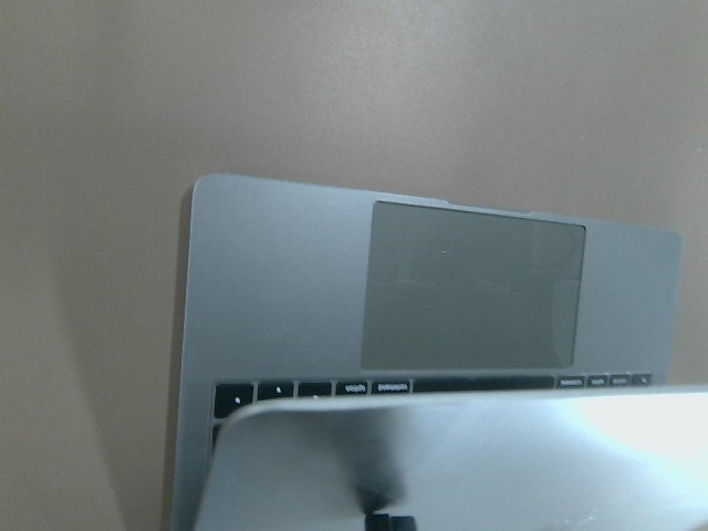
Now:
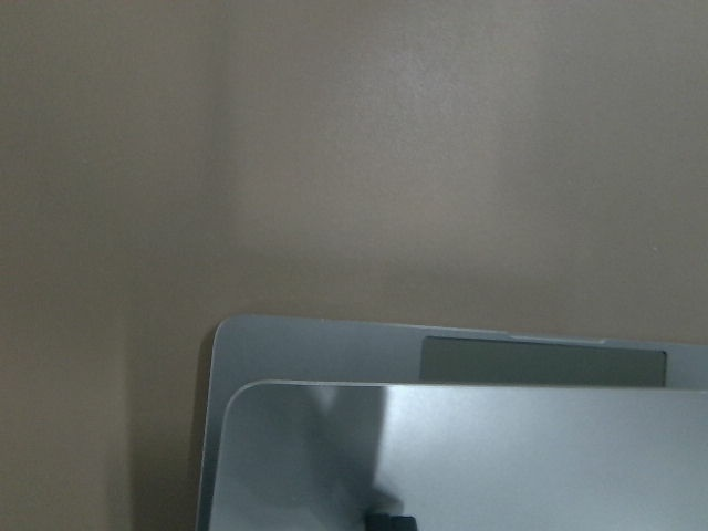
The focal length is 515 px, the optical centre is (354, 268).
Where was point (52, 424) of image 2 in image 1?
[55, 260]
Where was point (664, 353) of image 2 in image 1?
[583, 227]
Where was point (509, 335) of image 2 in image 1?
[449, 204]
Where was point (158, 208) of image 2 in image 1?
[139, 76]
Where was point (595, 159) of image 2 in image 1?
[531, 54]
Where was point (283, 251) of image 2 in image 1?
[251, 121]
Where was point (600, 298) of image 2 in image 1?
[530, 178]
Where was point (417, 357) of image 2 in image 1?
[369, 218]
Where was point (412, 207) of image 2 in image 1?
[365, 88]
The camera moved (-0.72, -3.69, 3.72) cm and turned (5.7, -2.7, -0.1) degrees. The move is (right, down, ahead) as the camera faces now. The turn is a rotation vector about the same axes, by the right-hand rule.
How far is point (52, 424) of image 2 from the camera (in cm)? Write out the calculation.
Same point in image 1: (55, 260)
Lens distortion: small
Without the rotation = (55, 260) rotated by (-5.7, 2.7, 0.1) degrees = (86, 310)
Disparity in y = 310 - 424 = -114 px
Pixels from centre = 310 - 268 = 42 px
Depth = (focal length × move down - pixels from centre × move ahead) / disparity = (515 × (-3.69) - 42 × 3.72) / (-114) = (-1900.35 - 156.24) / (-114) = -2056.59 / (-114) = 18.0 cm
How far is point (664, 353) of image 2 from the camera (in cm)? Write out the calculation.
Same point in image 1: (583, 227)
Lens distortion: small
Without the rotation = (583, 227) rotated by (-5.7, 2.7, 0.1) degrees = (612, 278)
Disparity in y = 278 - 353 = -75 px
Pixels from centre = 278 - 268 = 10 px
Depth = (focal length × move down - pixels from centre × move ahead) / disparity = (515 × (-3.69) - 10 × 3.72) / (-75) = (-1900.35 - 37.2) / (-75) = -1937.55 / (-75) = 25.8 cm
